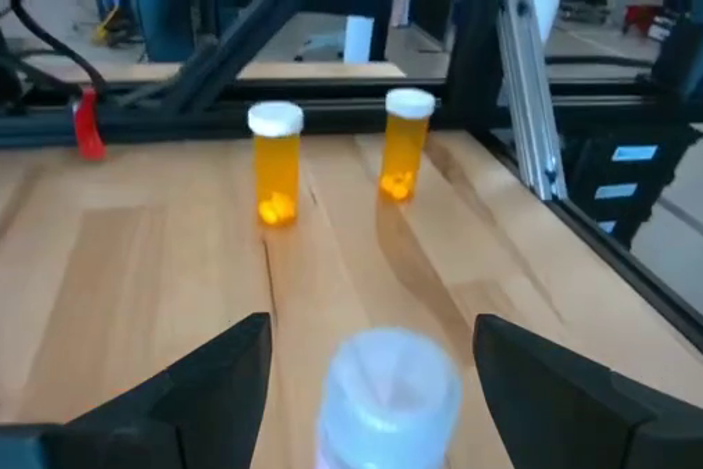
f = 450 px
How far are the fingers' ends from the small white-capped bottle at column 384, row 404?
1.8 centimeters.

